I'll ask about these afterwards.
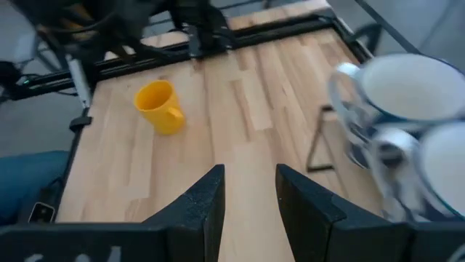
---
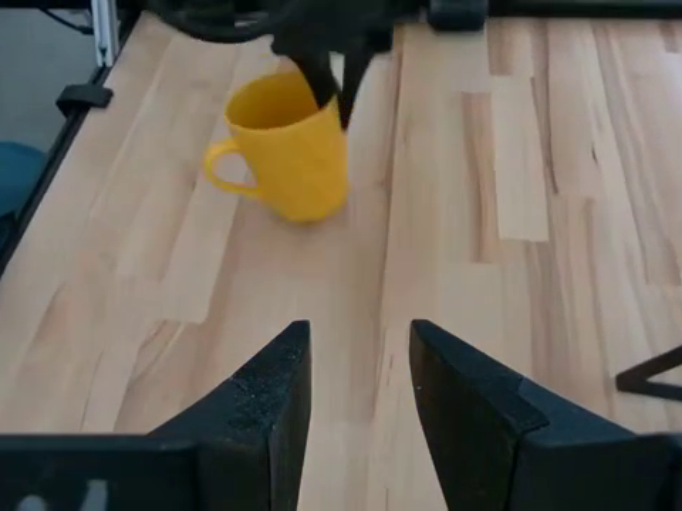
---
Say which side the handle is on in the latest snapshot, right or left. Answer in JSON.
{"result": "left"}
